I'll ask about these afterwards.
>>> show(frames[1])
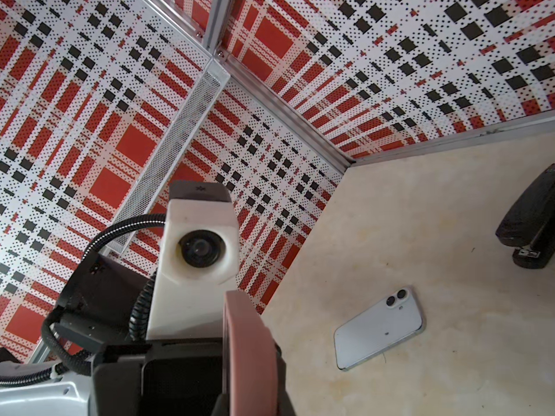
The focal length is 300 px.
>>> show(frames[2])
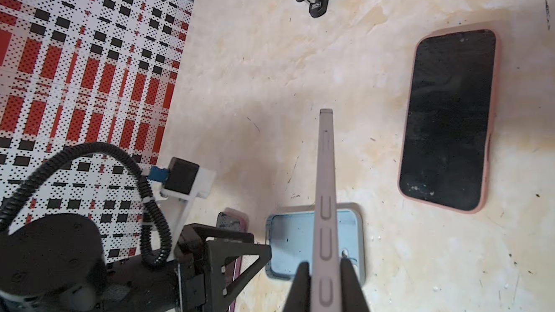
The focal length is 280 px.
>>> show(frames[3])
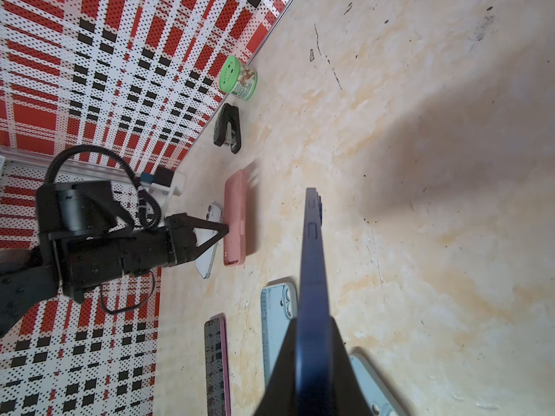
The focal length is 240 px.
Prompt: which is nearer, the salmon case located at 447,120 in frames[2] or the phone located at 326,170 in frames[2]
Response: The phone

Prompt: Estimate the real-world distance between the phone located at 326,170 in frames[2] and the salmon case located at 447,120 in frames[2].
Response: 17.3 cm

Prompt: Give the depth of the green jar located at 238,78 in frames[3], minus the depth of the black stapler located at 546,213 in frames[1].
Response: 17.5 cm

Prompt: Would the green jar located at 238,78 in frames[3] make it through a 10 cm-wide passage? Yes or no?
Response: Yes

